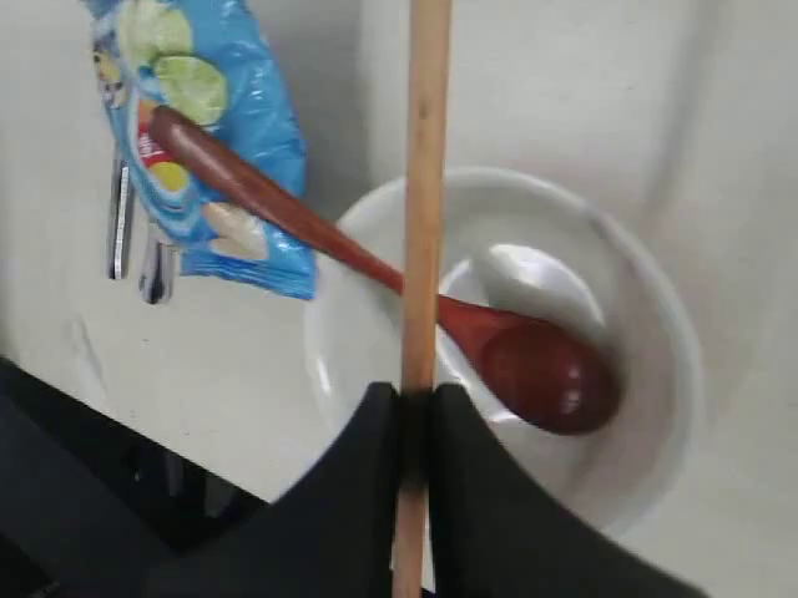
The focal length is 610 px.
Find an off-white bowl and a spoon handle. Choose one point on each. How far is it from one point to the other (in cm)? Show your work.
Off-white bowl: at (530, 249), depth ≈ 23.2 cm
Spoon handle: at (197, 150), depth ≈ 19.9 cm
Difference across the image ≈ 11.9 cm
Depth difference = 23.2 − 19.9 = 3.3 cm
Straight-line distance = √(difference across the image² + depth difference²) = √(11.9² + 3.3²) = 12.3 cm
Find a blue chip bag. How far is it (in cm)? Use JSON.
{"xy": [195, 56], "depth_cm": 20.6}
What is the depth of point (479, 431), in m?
0.096
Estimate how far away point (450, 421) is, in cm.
9.8
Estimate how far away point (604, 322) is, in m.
0.224
